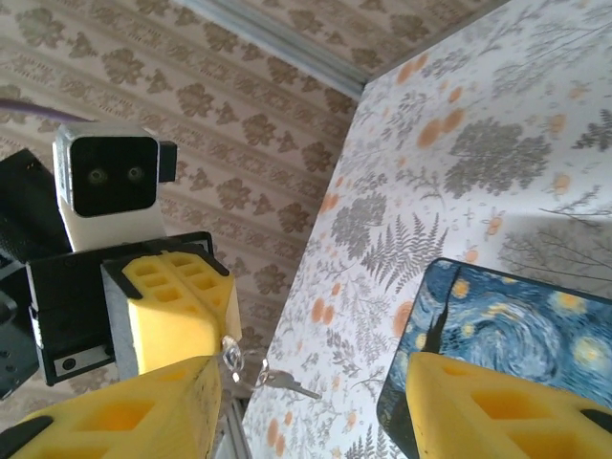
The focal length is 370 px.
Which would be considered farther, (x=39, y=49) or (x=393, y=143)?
(x=39, y=49)

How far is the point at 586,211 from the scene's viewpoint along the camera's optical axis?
0.854 ft

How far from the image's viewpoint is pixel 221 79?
73.7cm

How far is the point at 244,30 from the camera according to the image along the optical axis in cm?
73.1

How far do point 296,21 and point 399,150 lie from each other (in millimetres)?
359

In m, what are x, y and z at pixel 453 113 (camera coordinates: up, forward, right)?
(0.139, 0.445, 0.174)

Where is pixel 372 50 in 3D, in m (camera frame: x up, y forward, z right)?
(0.337, 0.699, 0.120)

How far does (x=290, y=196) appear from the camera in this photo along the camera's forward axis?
803 millimetres

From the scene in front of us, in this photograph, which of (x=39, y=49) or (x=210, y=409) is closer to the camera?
(x=210, y=409)

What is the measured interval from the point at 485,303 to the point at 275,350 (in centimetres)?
52.3

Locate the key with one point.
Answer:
[288, 383]

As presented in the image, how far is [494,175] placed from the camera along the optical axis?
352 millimetres

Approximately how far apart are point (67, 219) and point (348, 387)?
36.4 cm

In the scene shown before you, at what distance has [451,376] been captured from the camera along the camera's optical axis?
3.00 inches

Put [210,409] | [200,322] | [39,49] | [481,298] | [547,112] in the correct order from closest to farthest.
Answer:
[210,409] → [200,322] → [481,298] → [547,112] → [39,49]

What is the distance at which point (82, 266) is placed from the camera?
0.600 feet

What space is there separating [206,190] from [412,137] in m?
0.422

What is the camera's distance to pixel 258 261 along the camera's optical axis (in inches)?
31.18
